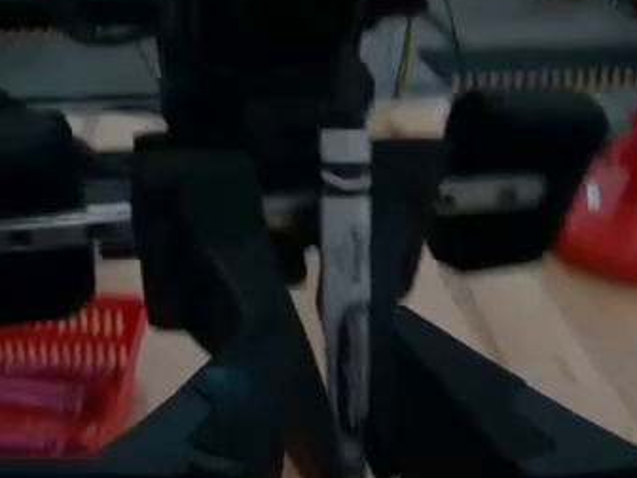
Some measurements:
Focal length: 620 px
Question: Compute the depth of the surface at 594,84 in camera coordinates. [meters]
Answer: 2.768 m

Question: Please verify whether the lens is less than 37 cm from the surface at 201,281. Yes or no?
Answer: yes

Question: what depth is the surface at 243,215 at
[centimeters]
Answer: 14.5 cm

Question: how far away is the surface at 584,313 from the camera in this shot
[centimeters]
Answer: 45.4 cm

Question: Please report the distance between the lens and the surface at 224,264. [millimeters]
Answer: 137 mm

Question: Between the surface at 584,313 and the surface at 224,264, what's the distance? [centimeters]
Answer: 38.4 cm

